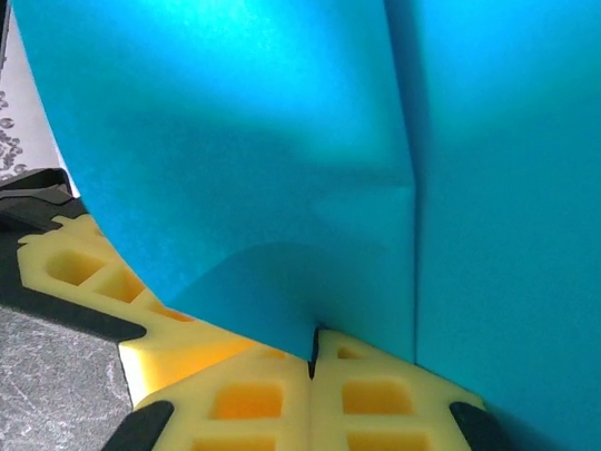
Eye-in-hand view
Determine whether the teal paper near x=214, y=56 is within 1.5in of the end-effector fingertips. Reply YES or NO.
NO

